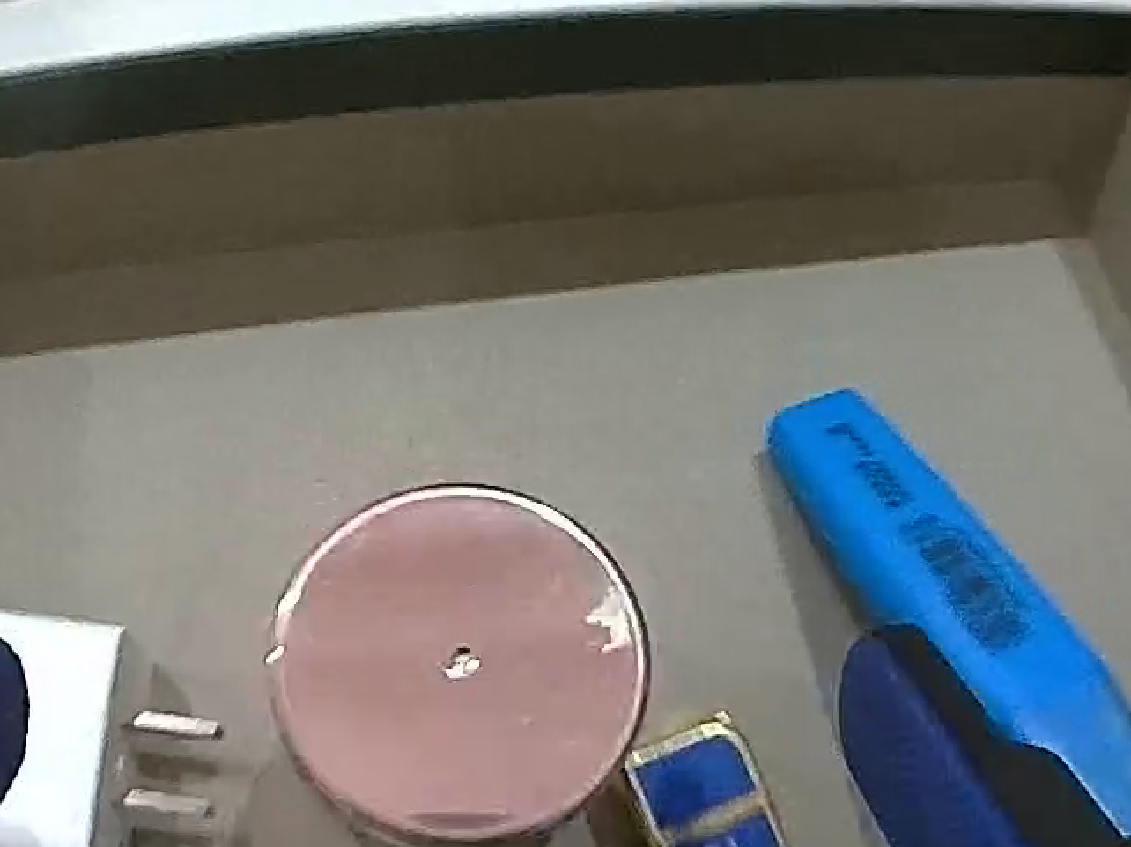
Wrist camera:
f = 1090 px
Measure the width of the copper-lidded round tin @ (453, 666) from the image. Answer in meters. Probably around 0.045 m.
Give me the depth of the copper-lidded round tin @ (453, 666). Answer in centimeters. The camera is 12.4 cm from the copper-lidded round tin @ (453, 666).
